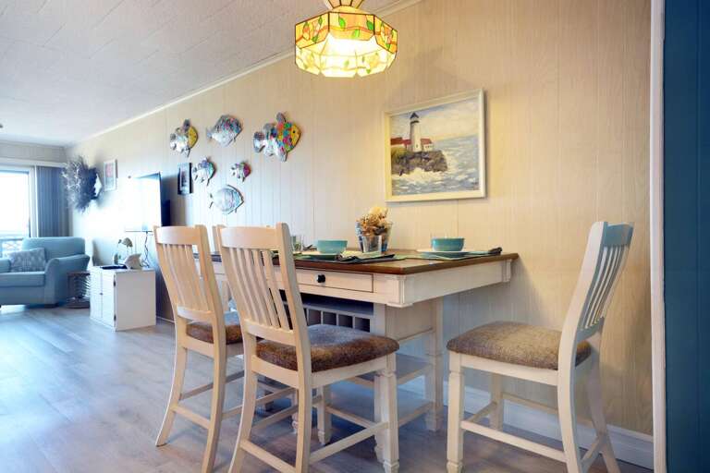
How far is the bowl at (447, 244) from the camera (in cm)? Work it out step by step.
Endpoints: (430, 244), (464, 244)
Actual size: about 15.3 cm
Apparent size = 464 - 430 = 34 px
Focal length: about 430 px
Depth = focal length * actual size / apparent size = 430 * 15.3 / 34 = 193.5 cm
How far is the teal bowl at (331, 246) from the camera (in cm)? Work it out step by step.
Endpoints: (316, 247), (347, 247)
Actual size: about 14.0 cm
Apparent size = 347 - 316 = 31 px
Depth = focal length * actual size / apparent size = 430 * 14.0 / 31 = 194.2 cm
